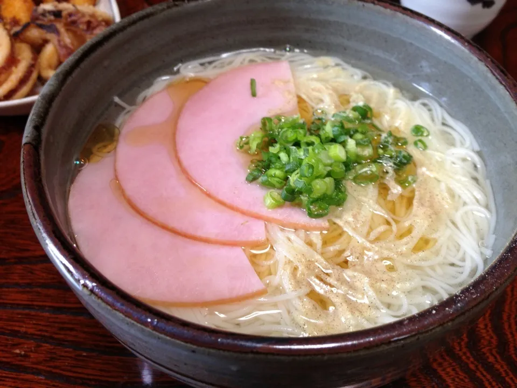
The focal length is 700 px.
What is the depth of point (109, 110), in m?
0.299
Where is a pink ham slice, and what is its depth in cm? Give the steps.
Position in the image: (152, 249)
Edges: (68, 201), (246, 298)
Size in the image = sqrt((246 - 68)^2 + (298 - 201)^2) = 203 px
Real size ≈ 7.1 cm
Depth = focal length * real size / size in the image = 700 * 7.1 / 203 = 24.5 cm
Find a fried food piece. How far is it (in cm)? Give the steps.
Position in the image: (25, 83)
Edges: (13, 99), (37, 64)
Size in the image = sqrt((37 - 13)^2 + (99 - 64)^2) = 42 px
Real size ≈ 2.0 cm
Depth = focal length * real size / size in the image = 700 * 2.0 / 42 = 33.3 cm
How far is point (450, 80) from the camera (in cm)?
30.2
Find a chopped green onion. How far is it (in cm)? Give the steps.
Position in the image: (323, 156)
Edges: (249, 164), (425, 146)
Size in the image = sqrt((425 - 249)^2 + (164 - 146)^2) = 177 px
Real size ≈ 6.9 cm
Depth = focal length * real size / size in the image = 700 * 6.9 / 177 = 27.3 cm
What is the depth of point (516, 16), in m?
0.394
